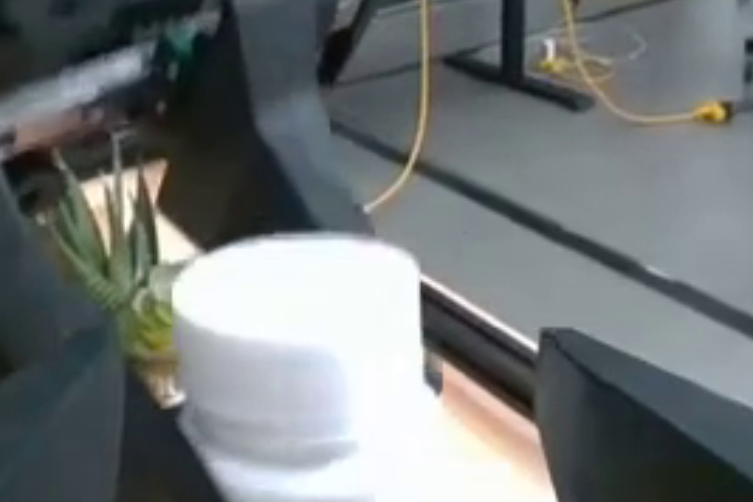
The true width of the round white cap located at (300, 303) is 33 mm.
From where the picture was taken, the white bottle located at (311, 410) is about 118 mm away.
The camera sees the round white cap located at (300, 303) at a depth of 124 mm.
